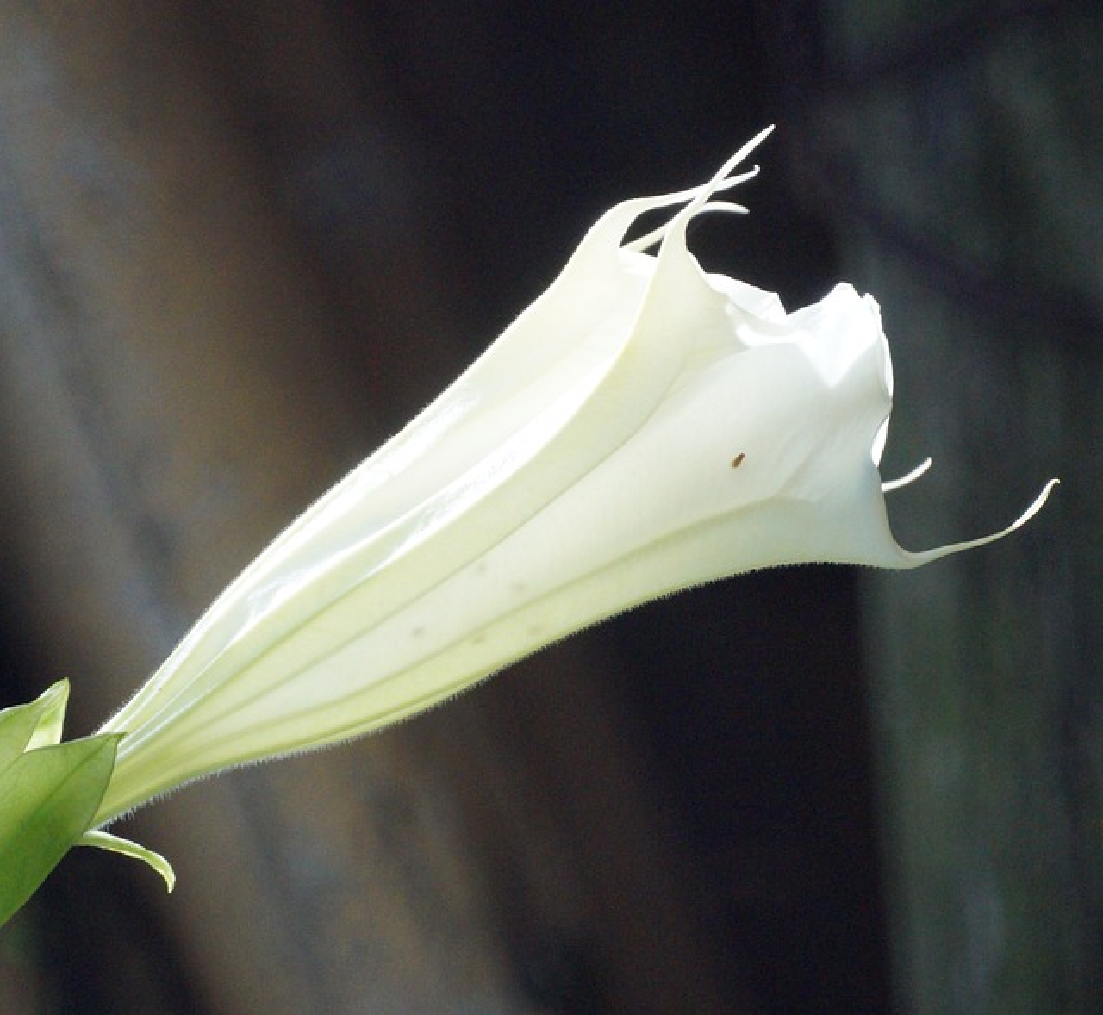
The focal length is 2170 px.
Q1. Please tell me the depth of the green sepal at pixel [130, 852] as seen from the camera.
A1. 307 mm

